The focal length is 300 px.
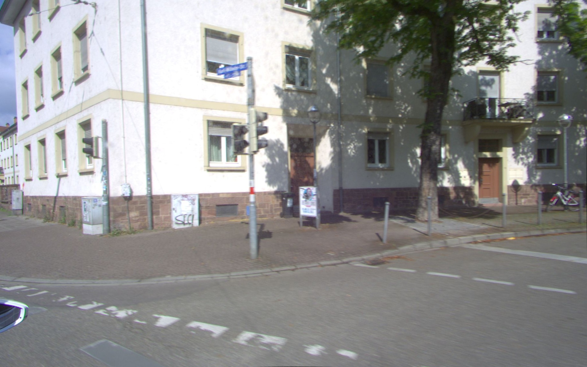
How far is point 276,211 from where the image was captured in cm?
1147

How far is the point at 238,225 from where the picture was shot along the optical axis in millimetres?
9617

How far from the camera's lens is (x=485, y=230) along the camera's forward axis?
28.3 feet

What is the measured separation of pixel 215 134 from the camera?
35.6 feet

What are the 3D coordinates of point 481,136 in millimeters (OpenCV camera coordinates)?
(9142, -2436, 14603)

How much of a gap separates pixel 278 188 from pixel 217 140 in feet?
9.29

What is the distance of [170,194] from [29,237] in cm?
403

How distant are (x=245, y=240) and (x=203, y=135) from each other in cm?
423

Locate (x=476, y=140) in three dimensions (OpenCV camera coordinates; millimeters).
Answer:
(8869, -2263, 14570)

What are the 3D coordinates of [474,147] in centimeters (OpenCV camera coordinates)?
(873, -194, 1452)

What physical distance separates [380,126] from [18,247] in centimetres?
1289

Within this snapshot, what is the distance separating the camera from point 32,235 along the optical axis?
917 cm

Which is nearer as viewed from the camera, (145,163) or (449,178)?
(145,163)

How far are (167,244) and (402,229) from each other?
647 centimetres

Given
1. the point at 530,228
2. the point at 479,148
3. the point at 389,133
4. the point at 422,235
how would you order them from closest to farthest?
the point at 422,235, the point at 530,228, the point at 389,133, the point at 479,148

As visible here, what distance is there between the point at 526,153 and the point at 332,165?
33.6 ft

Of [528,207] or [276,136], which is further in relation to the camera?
[528,207]

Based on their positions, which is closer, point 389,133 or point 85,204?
point 85,204

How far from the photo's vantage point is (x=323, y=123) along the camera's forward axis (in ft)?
40.3

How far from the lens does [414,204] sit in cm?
1377

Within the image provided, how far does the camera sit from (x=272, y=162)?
11.4m

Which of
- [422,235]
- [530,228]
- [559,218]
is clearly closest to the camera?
[422,235]

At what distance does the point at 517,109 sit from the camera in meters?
14.1
